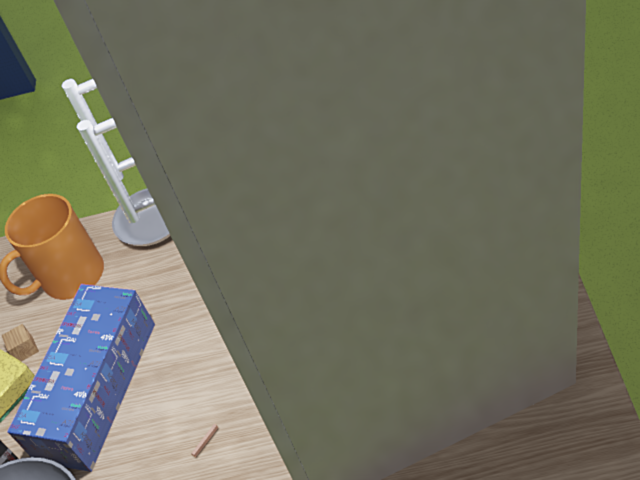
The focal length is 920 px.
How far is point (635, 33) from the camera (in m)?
2.203
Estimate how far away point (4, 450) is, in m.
1.011
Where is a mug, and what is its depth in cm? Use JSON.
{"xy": [54, 255], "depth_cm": 111.9}
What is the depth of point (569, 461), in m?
0.913
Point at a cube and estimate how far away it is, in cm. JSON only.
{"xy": [20, 343], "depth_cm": 111.2}
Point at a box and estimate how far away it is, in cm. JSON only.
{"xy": [83, 377], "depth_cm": 100.5}
